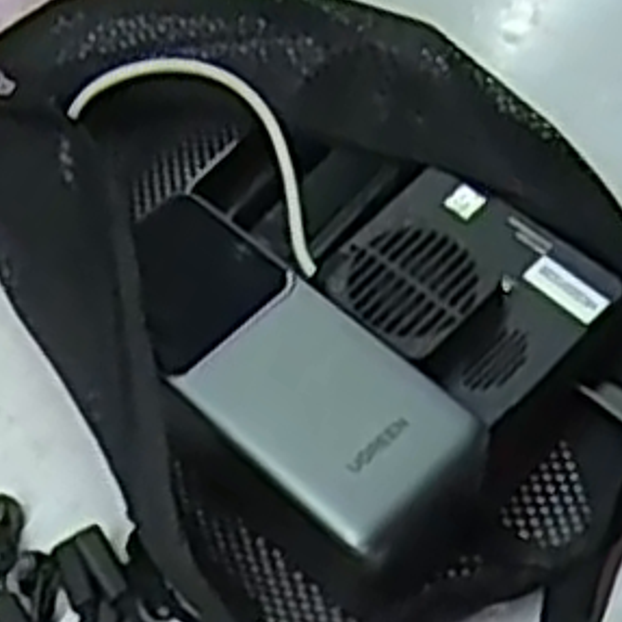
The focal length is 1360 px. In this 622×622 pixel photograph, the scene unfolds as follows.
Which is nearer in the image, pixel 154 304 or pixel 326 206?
pixel 154 304

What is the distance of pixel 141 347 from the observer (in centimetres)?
38.4

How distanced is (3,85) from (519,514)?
0.225 metres

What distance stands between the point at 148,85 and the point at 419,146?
10.0 cm

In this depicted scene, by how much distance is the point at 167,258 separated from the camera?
40.7cm

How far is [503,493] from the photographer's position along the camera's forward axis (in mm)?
419

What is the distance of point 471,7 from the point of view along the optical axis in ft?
1.958

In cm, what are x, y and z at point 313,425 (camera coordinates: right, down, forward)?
(0.0, 3.1, 37.5)

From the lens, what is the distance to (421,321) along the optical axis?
40.0cm

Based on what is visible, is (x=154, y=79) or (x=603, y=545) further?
(x=154, y=79)

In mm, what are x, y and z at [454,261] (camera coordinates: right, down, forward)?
(43, -15, 410)

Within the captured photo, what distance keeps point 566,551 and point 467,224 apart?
4.17 inches

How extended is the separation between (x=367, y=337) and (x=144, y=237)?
7.5 centimetres

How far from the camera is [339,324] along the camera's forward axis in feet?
1.299

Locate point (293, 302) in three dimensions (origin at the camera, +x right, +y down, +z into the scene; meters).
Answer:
(-0.005, -0.003, 0.398)

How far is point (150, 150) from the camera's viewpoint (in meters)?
0.492

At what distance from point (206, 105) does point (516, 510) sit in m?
0.174

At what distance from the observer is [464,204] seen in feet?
1.424

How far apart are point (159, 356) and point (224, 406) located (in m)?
0.025

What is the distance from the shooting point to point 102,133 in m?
0.486

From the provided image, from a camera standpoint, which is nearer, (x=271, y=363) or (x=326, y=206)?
(x=271, y=363)
